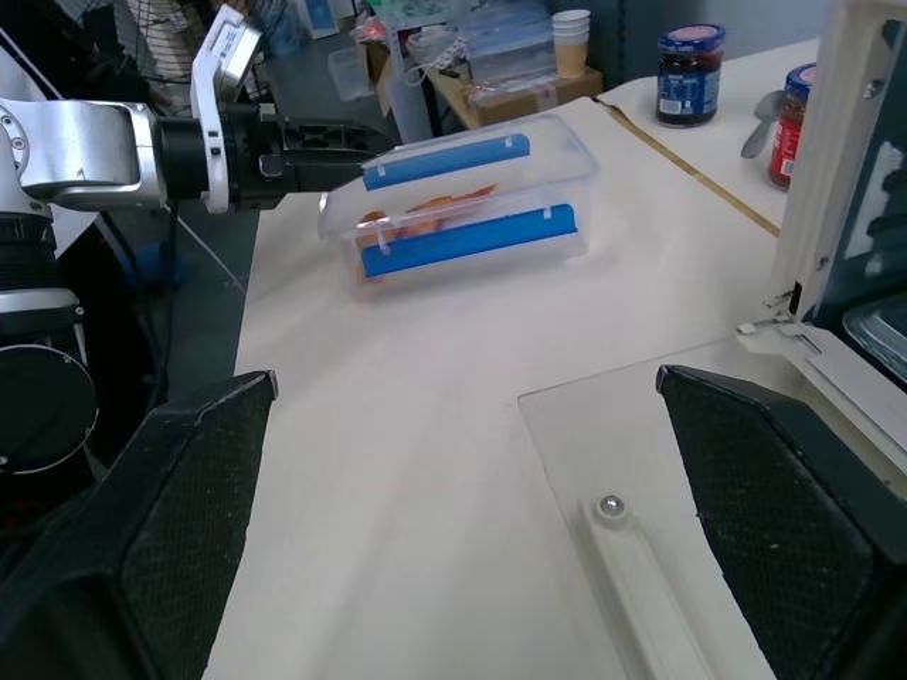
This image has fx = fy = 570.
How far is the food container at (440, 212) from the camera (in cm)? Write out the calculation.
Real size ≈ 18.3 cm
Edge pixels: (330, 239), (596, 175)
Size in pixels = √((596 − 330)² + (239 − 175)²) = 274 px
Distance = focal length × real size ÷ size in pixels = 570 × 18.3 ÷ 274 = 38.1 cm
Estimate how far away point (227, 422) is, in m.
0.080
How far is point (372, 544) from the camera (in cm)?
26.3
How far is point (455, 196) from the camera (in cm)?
50.0
